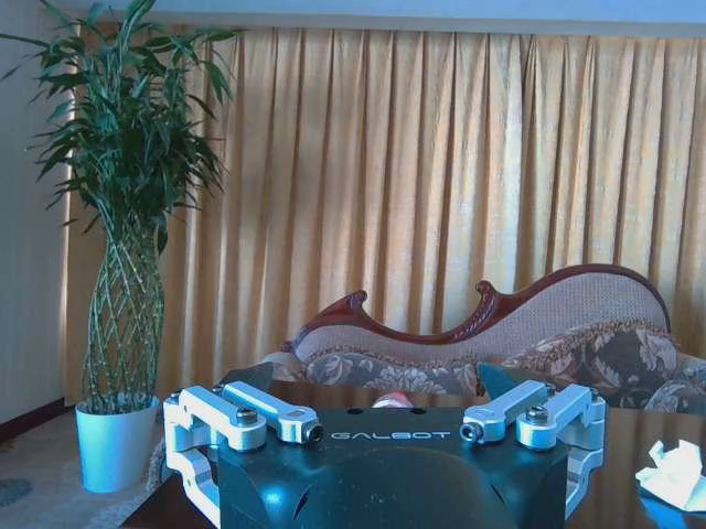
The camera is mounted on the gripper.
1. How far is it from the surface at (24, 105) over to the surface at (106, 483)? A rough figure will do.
1.9 m.
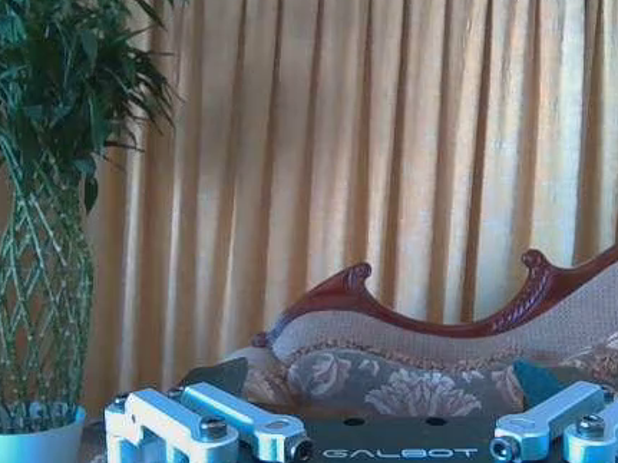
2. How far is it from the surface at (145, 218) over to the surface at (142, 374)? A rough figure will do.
0.7 m.
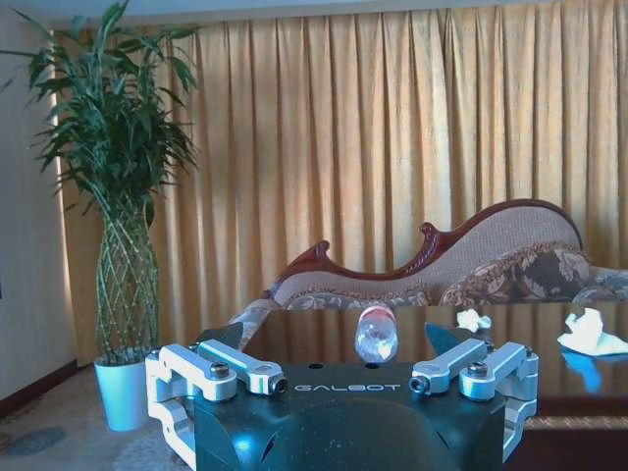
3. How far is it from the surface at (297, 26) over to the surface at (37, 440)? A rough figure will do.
2.8 m.
